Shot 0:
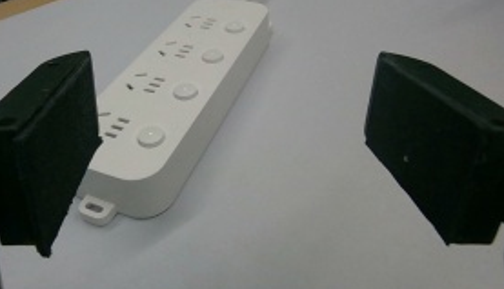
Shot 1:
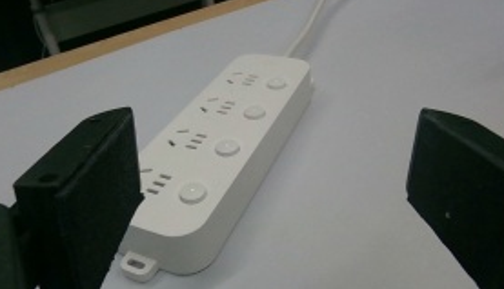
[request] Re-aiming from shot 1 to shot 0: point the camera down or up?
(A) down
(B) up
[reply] (A) down
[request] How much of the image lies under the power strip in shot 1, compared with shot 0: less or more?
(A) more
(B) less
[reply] (B) less
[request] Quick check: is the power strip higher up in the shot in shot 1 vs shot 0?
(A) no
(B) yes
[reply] (A) no
